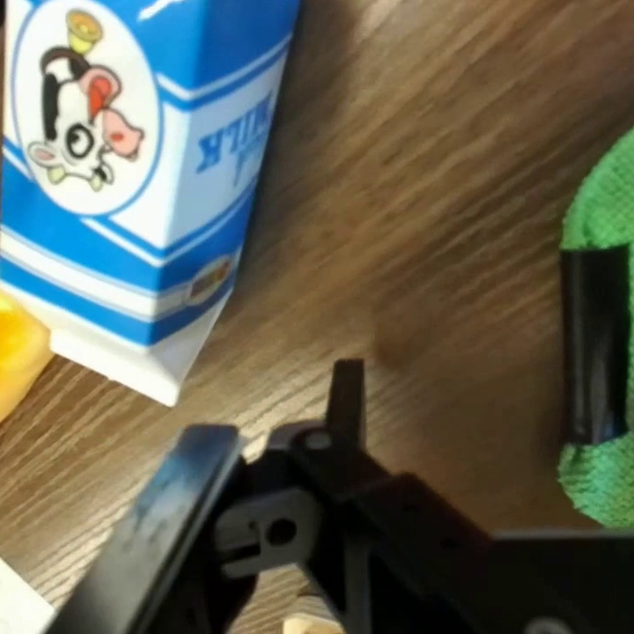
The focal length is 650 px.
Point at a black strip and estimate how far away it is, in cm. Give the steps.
Pixel: (596, 343)
Edges: (563, 346), (628, 344)
Apparent size = √((628 - 563)² + (346 - 344)²) = 65 px
True size ≈ 1.4 cm
Distance from the camera = focal length × true size / apparent size = 650 × 1.4 / 65 = 14.0 cm
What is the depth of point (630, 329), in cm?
15.0
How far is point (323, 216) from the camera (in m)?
0.166
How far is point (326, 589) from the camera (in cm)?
11.3
